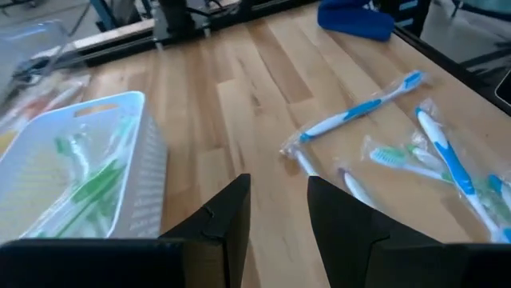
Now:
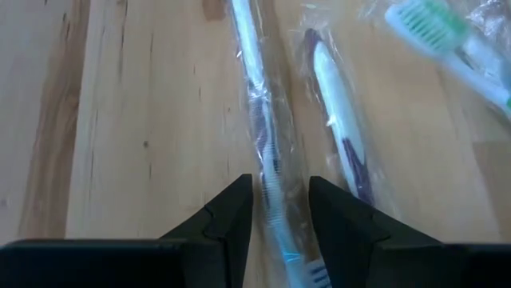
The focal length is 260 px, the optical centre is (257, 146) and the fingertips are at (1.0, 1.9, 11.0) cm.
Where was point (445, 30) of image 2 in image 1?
[396, 157]
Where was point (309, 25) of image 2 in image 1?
[338, 166]
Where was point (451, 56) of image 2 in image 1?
[406, 165]
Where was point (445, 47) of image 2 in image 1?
[400, 163]
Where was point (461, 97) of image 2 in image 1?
[426, 182]
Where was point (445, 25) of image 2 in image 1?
[395, 155]
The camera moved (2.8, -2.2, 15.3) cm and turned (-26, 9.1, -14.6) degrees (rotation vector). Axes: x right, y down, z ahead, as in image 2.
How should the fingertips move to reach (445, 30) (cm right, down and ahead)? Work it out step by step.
Same point in image 1: (396, 157)
Lens distortion: small
With the camera's turn undone = (396, 157) rotated by (26, -9.1, 14.6) degrees = (361, 68)
Shift in x = 361 − 445 = -84 px
Pixels from centre = 361 − 257 = 104 px
Depth = (focal length × move right − pixels from centre × move ahead) ÷ shift = (260 × 2.8 − 104 × 15.3) ÷ (-84) = (728 − 1591.2) ÷ (-84) = -863.2 ÷ (-84) = 10.3 cm
Right of the camera ≈ 7.6 cm
Down from the camera ≈ -4.6 cm
From the fingertips = (right, down, depth) − fingertips = (7.6, -4.6, 10.3) − (1.0, 1.9, 11.0) = (6.6, -6.5, -0.7) cm
Is that point where the fingertips would close? no
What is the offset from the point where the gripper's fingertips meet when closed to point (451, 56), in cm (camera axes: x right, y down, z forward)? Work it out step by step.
Same point in image 1: (406, 165)
Lens distortion: small
With the camera's turn undone = (406, 165) rotated by (26, -9.1, 14.6) degrees = (366, 78)
Shift in x = 366 − 451 = -85 px
Pixels from centre = 366 − 257 = 109 px
Depth = (focal length × move right − pixels from centre × move ahead) ÷ shift = (260 × 2.8 − 109 × 15.3) ÷ (-85) = (728 − 1667.7) ÷ (-85) = -939.7 ÷ (-85) = 11.1 cm
Right of the camera = (x − centre x) × depth ÷ focal length = (451 − 257) × 11.1 ÷ 260 = 8.3 cm
Down from the camera = (y − centre y) × depth ÷ focal length = (56 − 146) × 11.1 ÷ 260 = -3.8 cm
From the fingertips = (right, down, depth) − fingertips = (8.3, -3.8, 11.1) − (1.0, 1.9, 11.0) = (7.3, -5.7, 0.1) cm
Is that point where the fingertips would close? no
